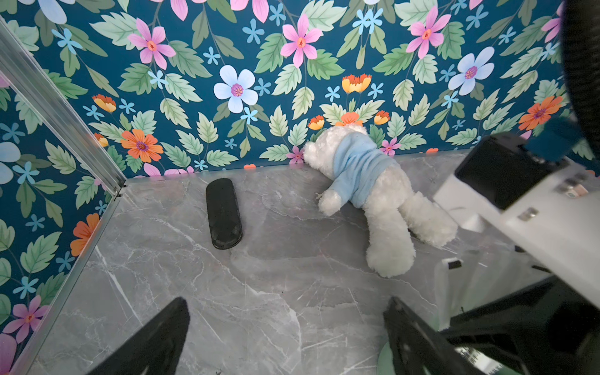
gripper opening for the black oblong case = 6.0 cm.
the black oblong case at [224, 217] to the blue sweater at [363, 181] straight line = 26.8 cm.
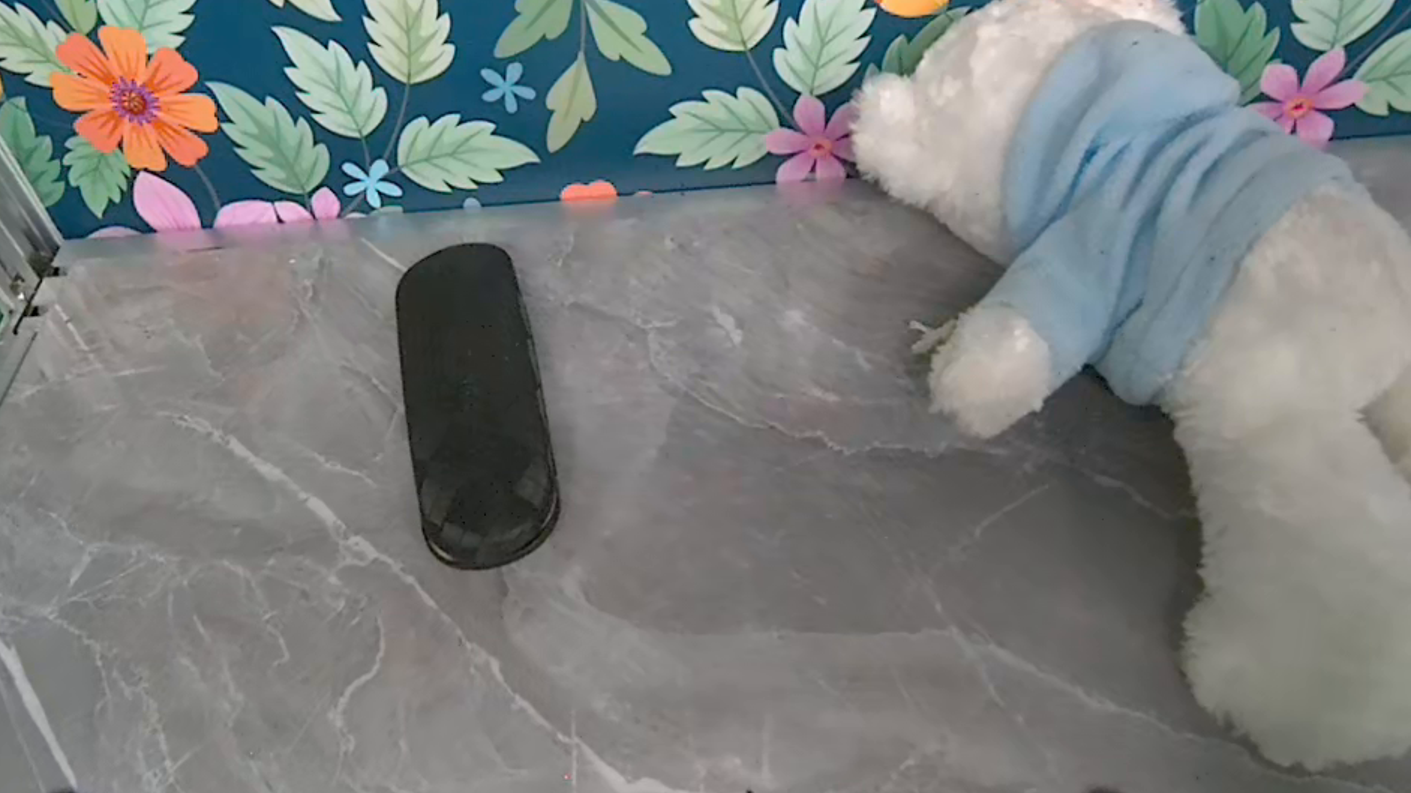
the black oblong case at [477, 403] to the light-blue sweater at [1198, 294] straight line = 27.6 cm.
